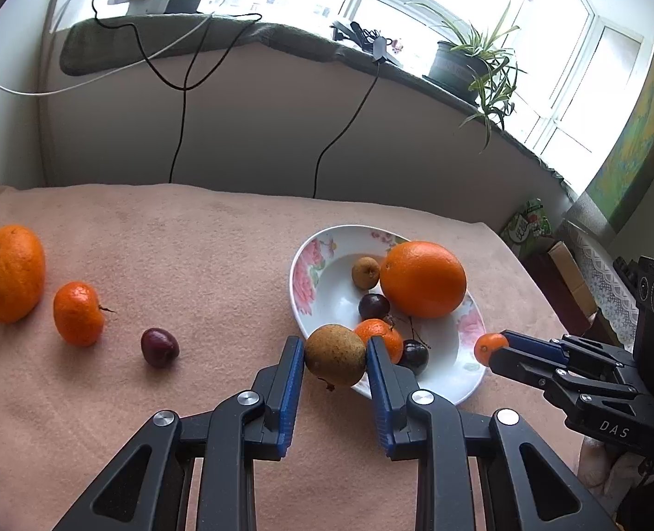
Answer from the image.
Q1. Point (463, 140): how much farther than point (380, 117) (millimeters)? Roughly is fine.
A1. roughly 82 mm

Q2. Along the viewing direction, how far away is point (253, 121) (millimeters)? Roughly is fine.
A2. roughly 366 mm

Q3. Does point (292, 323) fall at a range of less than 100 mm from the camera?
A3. no

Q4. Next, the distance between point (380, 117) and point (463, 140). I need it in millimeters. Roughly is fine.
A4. roughly 213 mm

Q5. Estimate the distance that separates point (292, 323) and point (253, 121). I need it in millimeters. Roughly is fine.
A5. roughly 311 mm

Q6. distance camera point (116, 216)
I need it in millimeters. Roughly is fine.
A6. roughly 211 mm

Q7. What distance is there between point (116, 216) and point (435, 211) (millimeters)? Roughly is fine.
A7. roughly 629 mm

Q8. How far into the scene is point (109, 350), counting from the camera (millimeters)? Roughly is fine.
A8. roughly 137 mm

